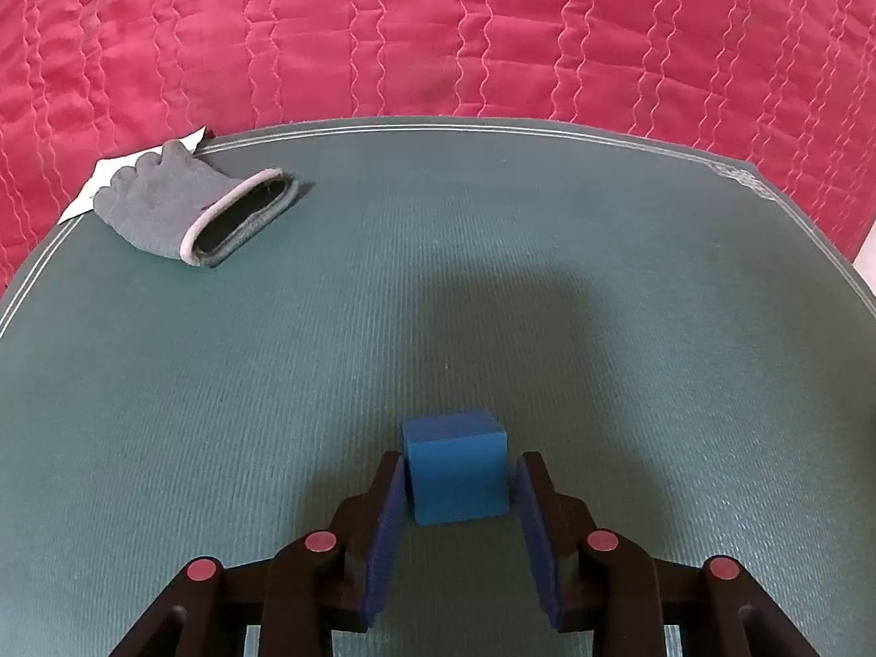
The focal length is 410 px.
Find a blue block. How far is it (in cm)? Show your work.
Position in the image: (457, 454)
Opposite edges: (451, 414), (465, 520)
Size in pixels = √((465 − 451)² + (520 − 414)²) = 107 px
True size ≈ 3.3 cm
Depth = focal length × true size ÷ size in pixels = 410 × 3.3 ÷ 107 = 12.6 cm
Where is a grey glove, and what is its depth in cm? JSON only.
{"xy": [171, 204], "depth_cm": 19.5}
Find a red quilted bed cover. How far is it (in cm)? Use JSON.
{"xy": [379, 26], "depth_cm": 27.9}
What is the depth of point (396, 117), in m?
0.339
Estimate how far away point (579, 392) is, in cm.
15.1
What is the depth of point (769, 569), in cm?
10.3
